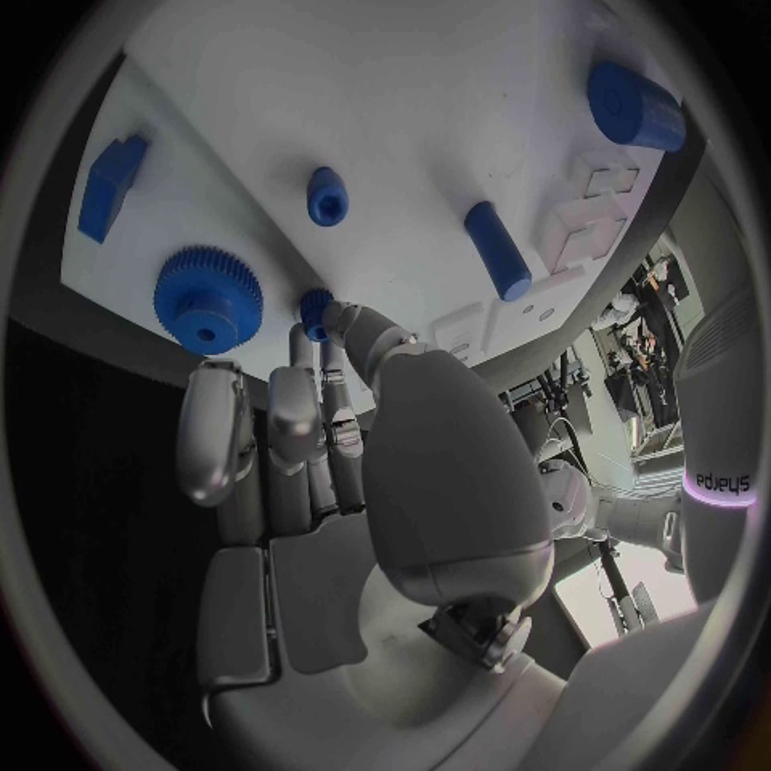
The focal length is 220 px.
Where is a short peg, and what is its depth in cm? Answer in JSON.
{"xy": [326, 195], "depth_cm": 5.2}
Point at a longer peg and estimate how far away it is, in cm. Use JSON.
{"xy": [498, 249], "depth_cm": 7.3}
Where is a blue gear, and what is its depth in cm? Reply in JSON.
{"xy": [209, 297], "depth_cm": 7.8}
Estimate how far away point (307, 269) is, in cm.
10.4
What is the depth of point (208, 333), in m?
0.093
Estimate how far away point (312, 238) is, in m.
0.076
